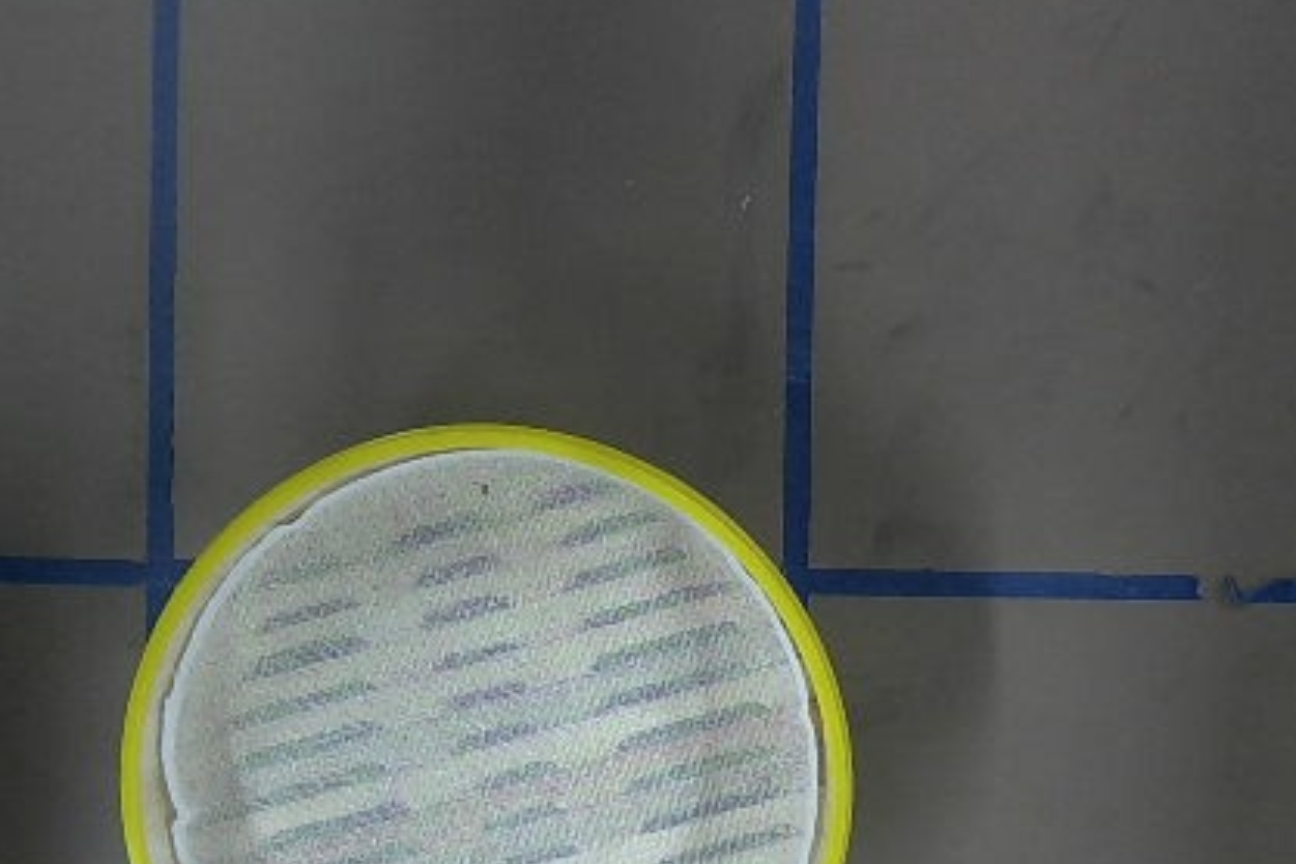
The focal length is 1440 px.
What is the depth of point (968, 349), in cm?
54.8
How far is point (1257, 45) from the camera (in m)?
0.541
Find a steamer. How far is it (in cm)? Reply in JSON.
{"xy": [492, 781], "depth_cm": 47.0}
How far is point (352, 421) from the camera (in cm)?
55.1
